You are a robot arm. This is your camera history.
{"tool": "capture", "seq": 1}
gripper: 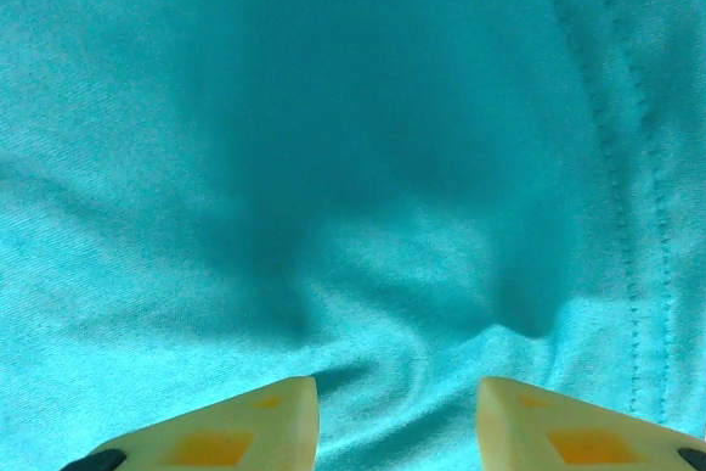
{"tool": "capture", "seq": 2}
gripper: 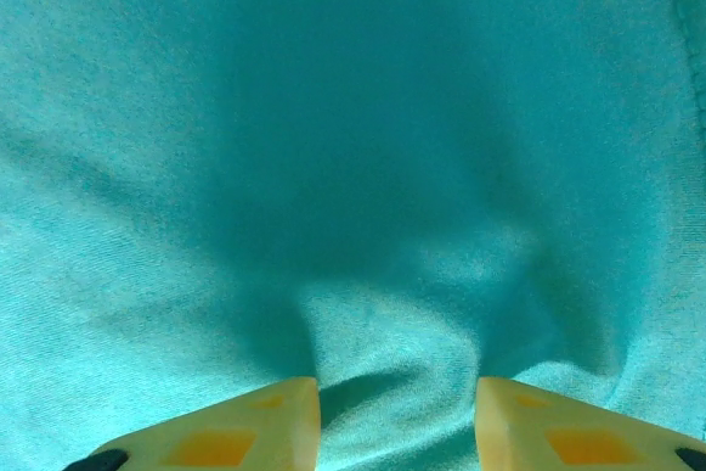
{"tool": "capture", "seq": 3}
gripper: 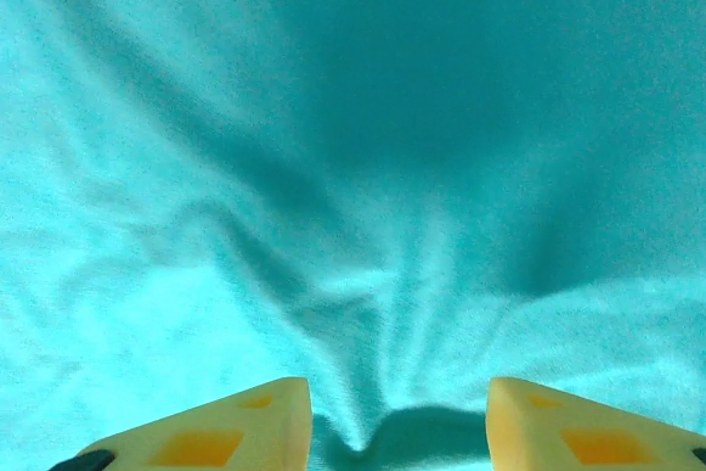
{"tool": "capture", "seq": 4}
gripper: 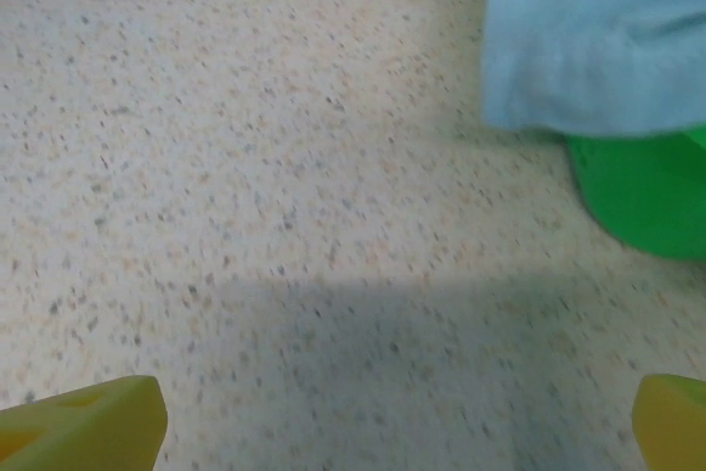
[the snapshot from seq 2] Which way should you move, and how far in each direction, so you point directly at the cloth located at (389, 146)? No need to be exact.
Left: 2 mm and up: 49 mm.

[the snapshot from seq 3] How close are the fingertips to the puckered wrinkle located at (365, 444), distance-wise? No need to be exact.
Roughly 49 mm.

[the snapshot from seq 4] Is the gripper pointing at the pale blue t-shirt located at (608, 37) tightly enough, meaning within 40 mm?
No.

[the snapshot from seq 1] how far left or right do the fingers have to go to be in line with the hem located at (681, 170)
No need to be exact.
Right: 57 mm.

